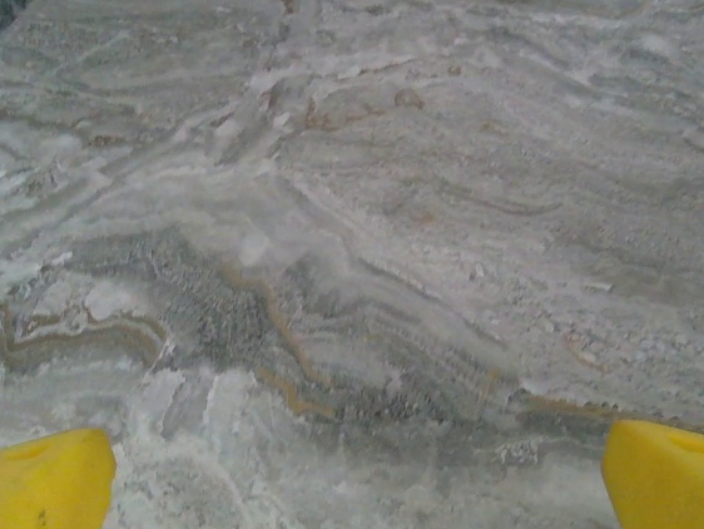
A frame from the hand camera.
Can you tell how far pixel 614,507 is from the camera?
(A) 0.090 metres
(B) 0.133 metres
A
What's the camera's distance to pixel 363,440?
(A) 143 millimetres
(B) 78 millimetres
A
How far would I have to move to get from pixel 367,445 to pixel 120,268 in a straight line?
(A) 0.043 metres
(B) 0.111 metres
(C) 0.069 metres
B
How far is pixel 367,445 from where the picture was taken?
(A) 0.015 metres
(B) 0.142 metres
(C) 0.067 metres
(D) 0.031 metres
B
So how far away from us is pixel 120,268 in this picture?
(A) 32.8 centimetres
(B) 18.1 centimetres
B
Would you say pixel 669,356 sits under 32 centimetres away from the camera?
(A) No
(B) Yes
B
